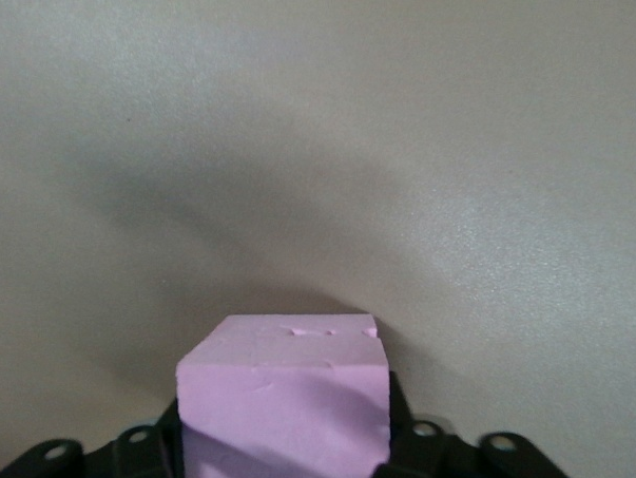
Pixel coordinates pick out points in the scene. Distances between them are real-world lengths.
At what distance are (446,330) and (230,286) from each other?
93mm

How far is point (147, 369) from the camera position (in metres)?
0.183

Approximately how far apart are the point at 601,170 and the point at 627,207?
0.058 feet

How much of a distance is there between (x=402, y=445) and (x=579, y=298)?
10.6 centimetres

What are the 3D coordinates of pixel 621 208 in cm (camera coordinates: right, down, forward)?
(12.0, -1.2, 15.9)

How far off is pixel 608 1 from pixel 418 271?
0.415 feet

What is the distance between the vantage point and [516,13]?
0.158 m

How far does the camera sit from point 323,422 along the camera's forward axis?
0.117 meters

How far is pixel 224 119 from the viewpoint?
17.2cm

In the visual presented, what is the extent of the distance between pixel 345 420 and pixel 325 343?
0.027m

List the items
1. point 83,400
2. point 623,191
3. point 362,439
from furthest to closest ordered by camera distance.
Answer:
point 83,400, point 623,191, point 362,439

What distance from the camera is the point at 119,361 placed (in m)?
0.184

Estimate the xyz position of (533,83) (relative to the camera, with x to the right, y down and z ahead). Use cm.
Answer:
(8.5, -6.1, 15.9)

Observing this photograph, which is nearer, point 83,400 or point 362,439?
point 362,439

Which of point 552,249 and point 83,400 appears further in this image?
point 83,400

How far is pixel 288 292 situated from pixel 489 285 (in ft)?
0.273

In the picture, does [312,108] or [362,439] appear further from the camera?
[312,108]

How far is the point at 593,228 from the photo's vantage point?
0.160 m

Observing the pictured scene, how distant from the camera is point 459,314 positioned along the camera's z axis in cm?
16.8

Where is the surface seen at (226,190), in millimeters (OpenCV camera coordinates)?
(-39, -21, 174)

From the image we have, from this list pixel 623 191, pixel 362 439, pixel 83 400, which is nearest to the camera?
pixel 362 439

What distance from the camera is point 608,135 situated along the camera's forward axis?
15.7 centimetres

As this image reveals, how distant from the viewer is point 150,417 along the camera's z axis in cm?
18.5
